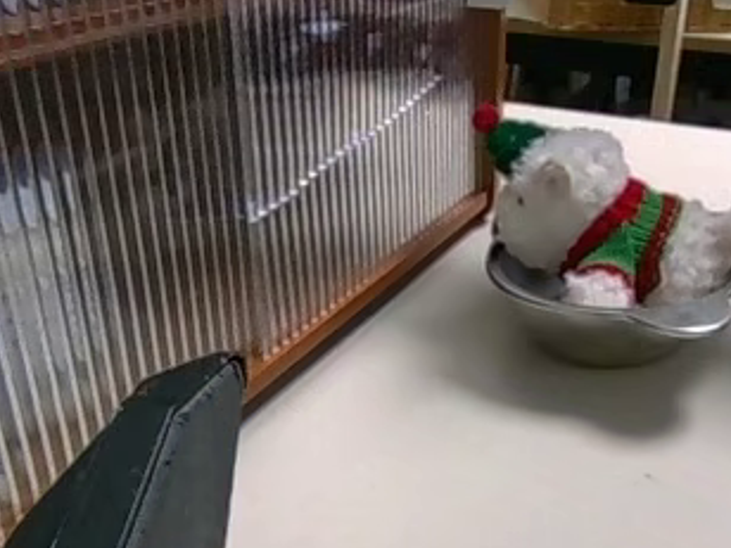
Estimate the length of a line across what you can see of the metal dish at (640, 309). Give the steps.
Real size ≈ 9.1 cm
Endpoints: (513, 304), (729, 314)
Size in the image = √((729 - 513)² + (314 - 304)²) = 216 px
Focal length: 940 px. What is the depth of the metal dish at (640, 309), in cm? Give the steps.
Depth = focal length · real size / size in the image = 940 · 9.1 / 216 = 39.6 cm
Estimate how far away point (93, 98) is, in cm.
28.5
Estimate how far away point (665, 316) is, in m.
0.39
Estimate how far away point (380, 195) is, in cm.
46.3
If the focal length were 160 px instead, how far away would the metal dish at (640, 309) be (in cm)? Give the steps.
Depth = focal length · real size / size in the image = 160 · 9.1 / 216 = 6.7 cm
